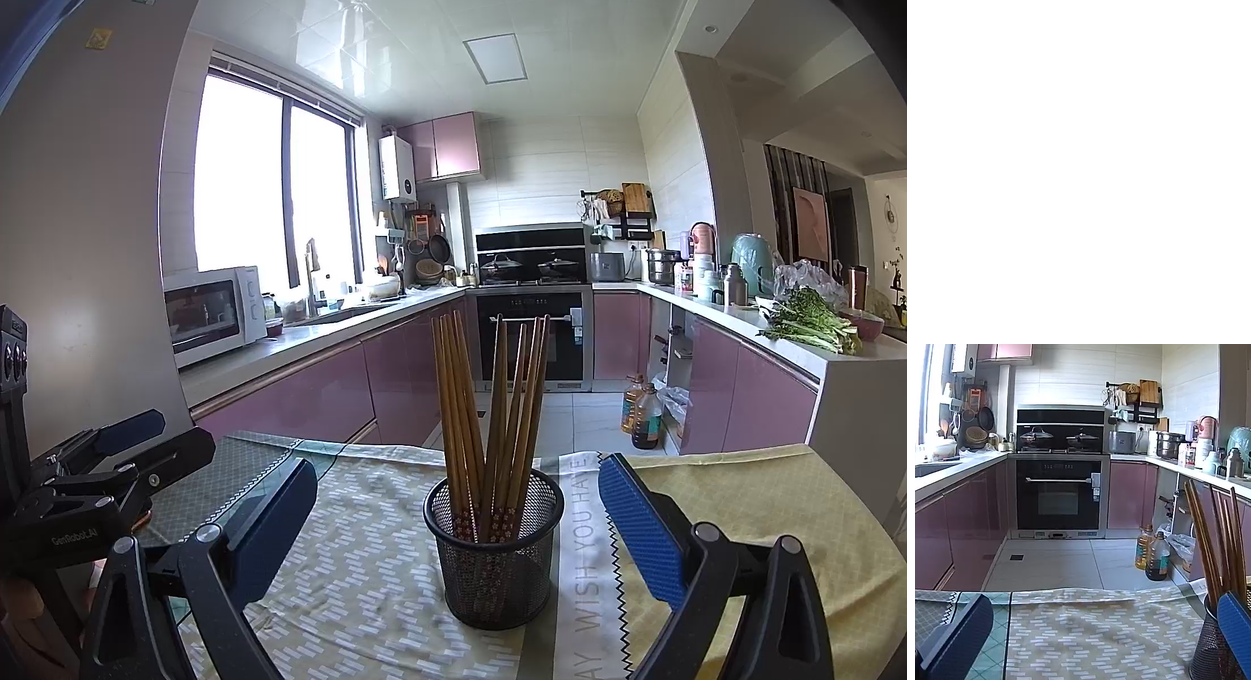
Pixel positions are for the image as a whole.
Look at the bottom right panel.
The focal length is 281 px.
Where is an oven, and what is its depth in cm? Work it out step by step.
Position in the image: (1059, 495)
Edges: (1010, 495), (1107, 496)
Size in pixels = √((1107 - 1010)² + (496 - 495)²) = 97 px
Physical size ≈ 88.6 cm
Depth = focal length · physical size / size in pixels = 281 · 88.6 / 97 = 256.7 cm
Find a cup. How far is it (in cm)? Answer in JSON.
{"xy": [1216, 654], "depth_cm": 23.5}
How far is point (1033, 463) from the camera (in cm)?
239.1
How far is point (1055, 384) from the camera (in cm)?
271.9
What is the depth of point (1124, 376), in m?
2.81
